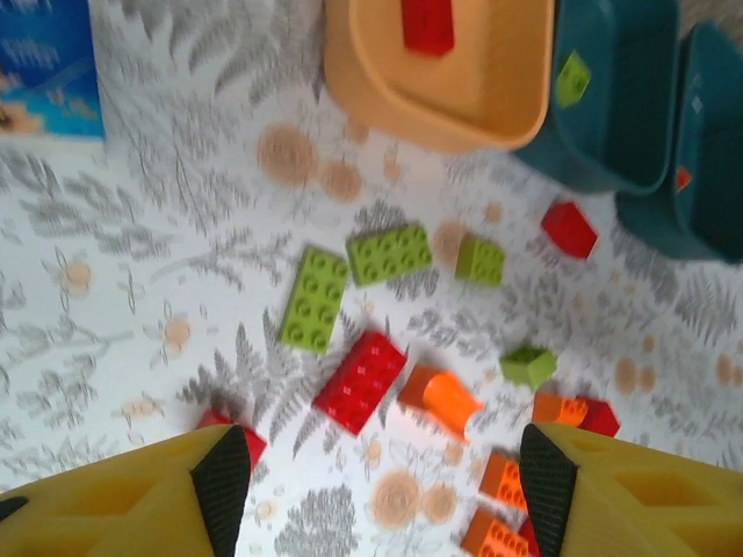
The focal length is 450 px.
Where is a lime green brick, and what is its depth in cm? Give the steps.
Location: (320, 281)
Edge pixels: (300, 347), (330, 254)
Span in pixels = √((330 − 300)² + (347 − 254)²) = 98 px
True span ≈ 6.3 cm
Distance from the camera = focal length × true span / span in pixels = 450 × 6.3 / 98 = 28.9 cm
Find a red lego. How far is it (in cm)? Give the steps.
Location: (354, 391)
Edge pixels: (333, 420), (390, 344)
Span in pixels = √((390 − 333)² + (420 − 344)²) = 95 px
True span ≈ 6.1 cm
Distance from the camera = focal length × true span / span in pixels = 450 × 6.1 / 95 = 28.9 cm
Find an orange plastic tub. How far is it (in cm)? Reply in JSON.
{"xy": [476, 98], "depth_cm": 37.3}
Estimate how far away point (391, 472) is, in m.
0.322
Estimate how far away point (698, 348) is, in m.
0.549
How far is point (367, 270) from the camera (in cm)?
30.6
